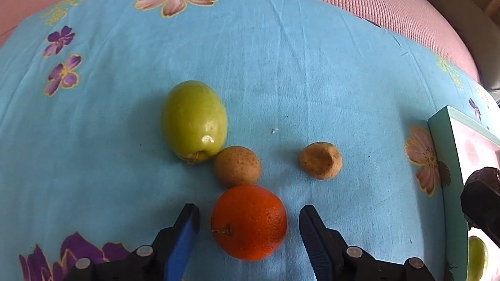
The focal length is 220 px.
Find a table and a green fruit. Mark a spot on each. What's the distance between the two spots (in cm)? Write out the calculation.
Table: at (279, 59), depth ≈ 17.2 cm
Green fruit: at (193, 121), depth ≈ 11.2 cm
Difference in the image plane ≈ 8.2 cm
Depth difference = 17.2 - 11.2 = 6.0 cm
Distance = √(difference in the image plane² + depth difference²) = √(8.2² + 6.0²) = 10.2 cm
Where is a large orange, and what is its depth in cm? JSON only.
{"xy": [249, 222], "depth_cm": 9.5}
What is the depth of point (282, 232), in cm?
10.1
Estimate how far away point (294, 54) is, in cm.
17.7
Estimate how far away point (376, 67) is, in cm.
19.5
